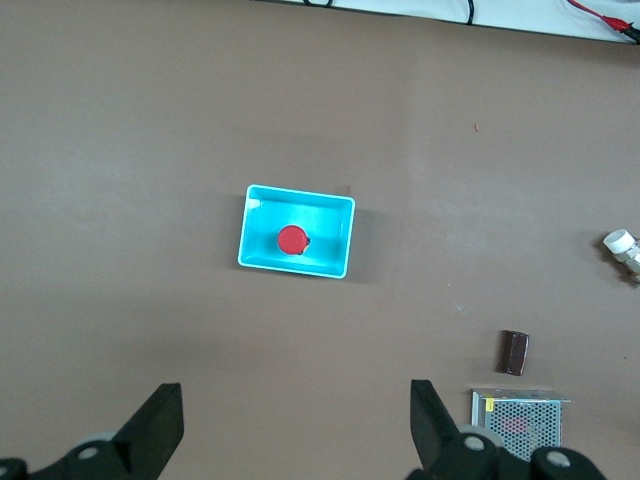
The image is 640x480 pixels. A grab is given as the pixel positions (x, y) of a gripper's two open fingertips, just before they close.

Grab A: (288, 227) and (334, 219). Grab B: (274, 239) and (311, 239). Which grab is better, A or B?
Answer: B

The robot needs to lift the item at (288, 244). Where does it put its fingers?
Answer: [[291, 218], [294, 261]]

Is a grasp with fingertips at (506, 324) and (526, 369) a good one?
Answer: Yes

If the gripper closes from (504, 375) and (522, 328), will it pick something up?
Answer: Yes

